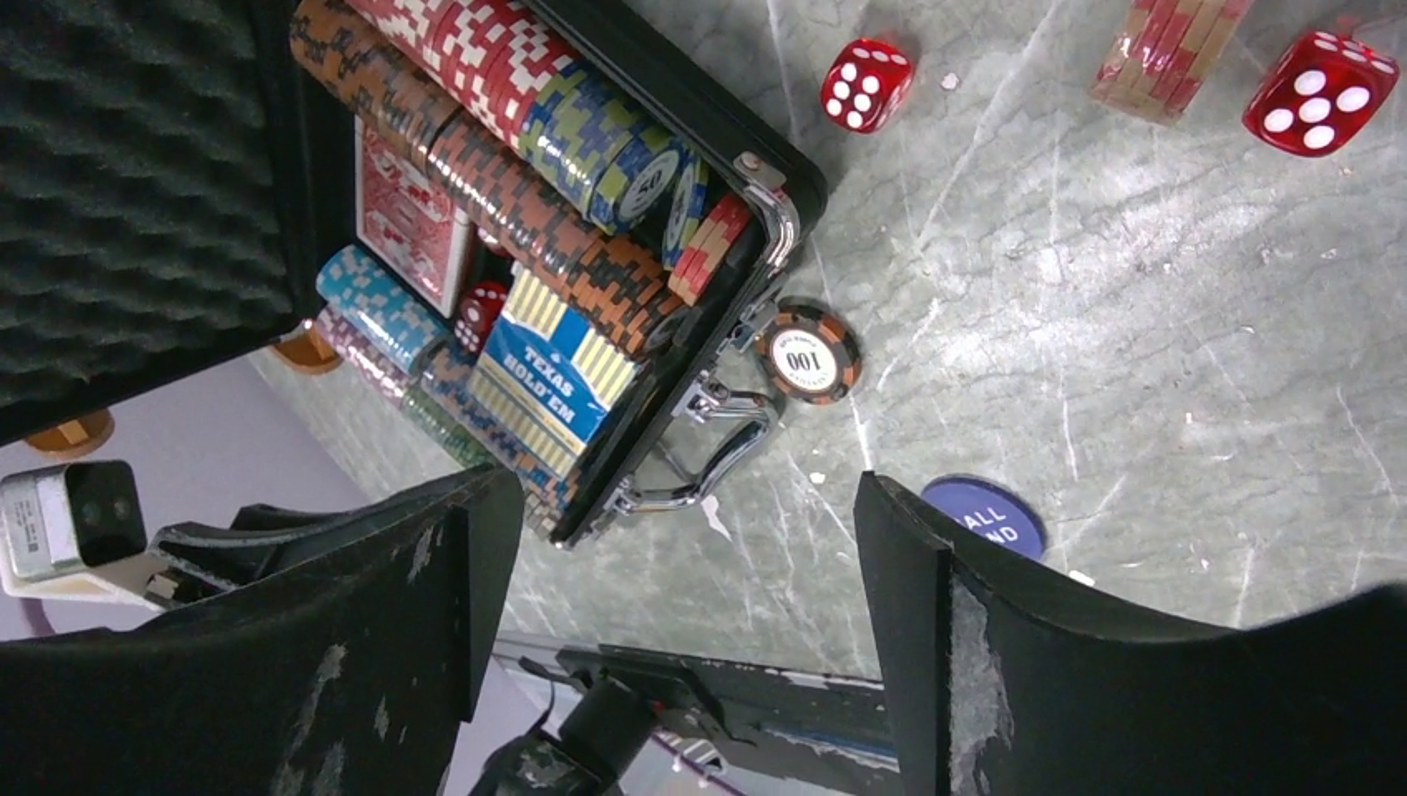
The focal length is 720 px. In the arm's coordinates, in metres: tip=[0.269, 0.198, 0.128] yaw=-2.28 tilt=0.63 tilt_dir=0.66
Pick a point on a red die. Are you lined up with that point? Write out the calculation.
Red die: pixel (1331, 82)
Going straight down, the gripper lands at: (921, 243)
Error right in the image ~ 0.074 m
Error up in the image ~ 0.067 m
Image right, in the arm's axes = (cos(yaw), sin(yaw)) = (cos(-2.28), sin(-2.28)) = (-0.651, -0.759)
Image up, in the arm's axes = (-sin(yaw), cos(yaw)) = (0.759, -0.651)
Move = error right * image right + error up * image up = 0.074 * (-0.651, -0.759) + 0.067 * (0.759, -0.651) = (0.003, -0.100) m
Target = tip + move = (0.269, 0.198) + (0.003, -0.100) = (0.272, 0.098) m
Distance to move = sqrt(0.003**2 + (-0.100)**2) = 0.100 m
Lined up (within 0.02 m)? 0.100 >= 0.02, so no
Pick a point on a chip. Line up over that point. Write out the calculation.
Chip: pixel (808, 347)
Going straight down, the gripper lands at: (921, 243)
Error right in the image ~ -0.031 m
Error up in the image ~ -0.050 m
Image right, in the arm's axes = (cos(yaw), sin(yaw)) = (cos(-2.28), sin(-2.28)) = (-0.651, -0.759)
Image up, in the arm's axes = (-sin(yaw), cos(yaw)) = (0.759, -0.651)
Move = error right * image right + error up * image up = -0.031 * (-0.651, -0.759) + (-0.050) * (0.759, -0.651) = (-0.018, 0.056) m
Target = tip + move = (0.269, 0.198) + (-0.018, 0.056) = (0.251, 0.254) m
Distance to move = sqrt((-0.018)**2 + 0.056**2) = 0.059 m
Lined up to begin with (within 0.02 m)? 0.059 >= 0.02, so no
